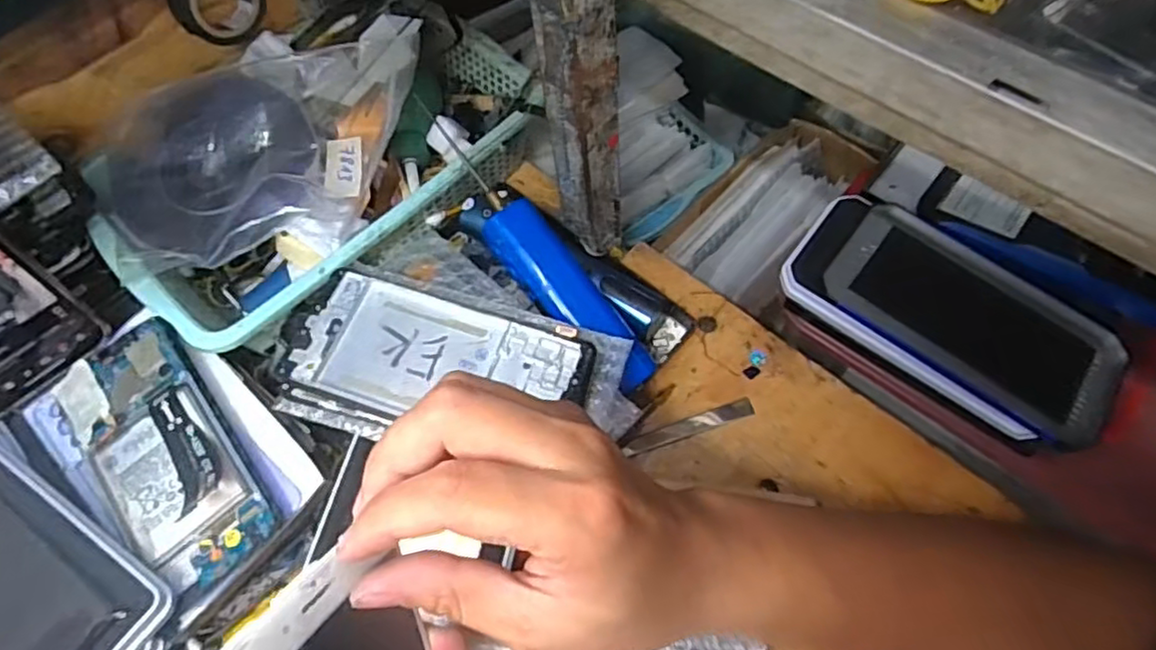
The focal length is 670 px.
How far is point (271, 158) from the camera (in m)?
0.409
